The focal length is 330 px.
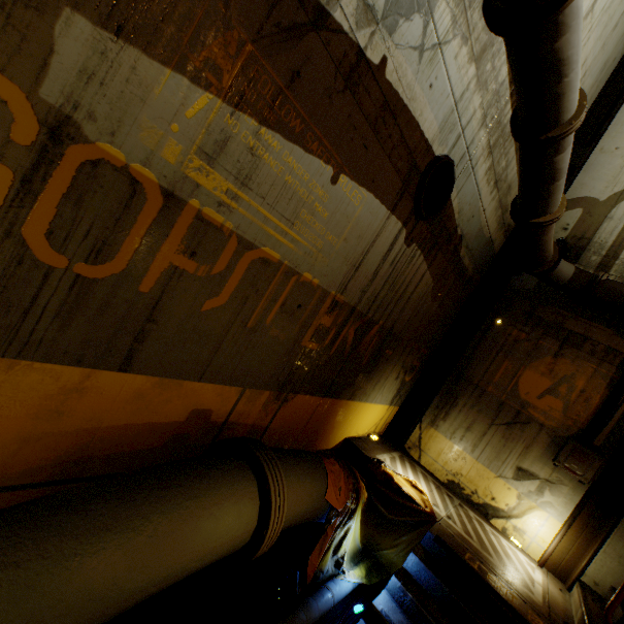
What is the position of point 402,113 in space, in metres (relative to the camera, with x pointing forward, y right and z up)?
(3.39, 0.93, 2.03)

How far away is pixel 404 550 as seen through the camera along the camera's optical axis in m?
4.93

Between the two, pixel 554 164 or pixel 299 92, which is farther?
pixel 554 164

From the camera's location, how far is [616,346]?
234 inches

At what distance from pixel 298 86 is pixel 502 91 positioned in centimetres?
357

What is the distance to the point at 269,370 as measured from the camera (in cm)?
382

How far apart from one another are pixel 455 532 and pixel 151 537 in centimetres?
487

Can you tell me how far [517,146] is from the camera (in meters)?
5.56

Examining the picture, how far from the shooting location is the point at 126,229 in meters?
2.17

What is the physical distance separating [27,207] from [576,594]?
26.6 ft

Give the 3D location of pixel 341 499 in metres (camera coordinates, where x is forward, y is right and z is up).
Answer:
(3.78, 0.35, -2.17)

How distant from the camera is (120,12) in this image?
5.62ft

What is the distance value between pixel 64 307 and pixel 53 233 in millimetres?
483

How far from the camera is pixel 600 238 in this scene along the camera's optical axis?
6.53 m

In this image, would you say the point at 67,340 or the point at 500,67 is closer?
the point at 67,340

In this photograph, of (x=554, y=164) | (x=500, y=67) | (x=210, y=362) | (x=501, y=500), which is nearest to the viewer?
(x=210, y=362)

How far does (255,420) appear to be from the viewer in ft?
13.3

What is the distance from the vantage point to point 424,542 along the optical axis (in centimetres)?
464

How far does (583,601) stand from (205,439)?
19.2ft

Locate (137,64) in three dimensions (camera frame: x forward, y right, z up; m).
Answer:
(1.85, -0.96, 1.36)

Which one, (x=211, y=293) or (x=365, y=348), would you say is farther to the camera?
(x=365, y=348)

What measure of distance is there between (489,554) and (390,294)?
4253 millimetres

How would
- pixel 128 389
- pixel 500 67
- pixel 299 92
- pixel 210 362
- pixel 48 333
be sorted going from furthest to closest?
pixel 500 67, pixel 210 362, pixel 128 389, pixel 299 92, pixel 48 333
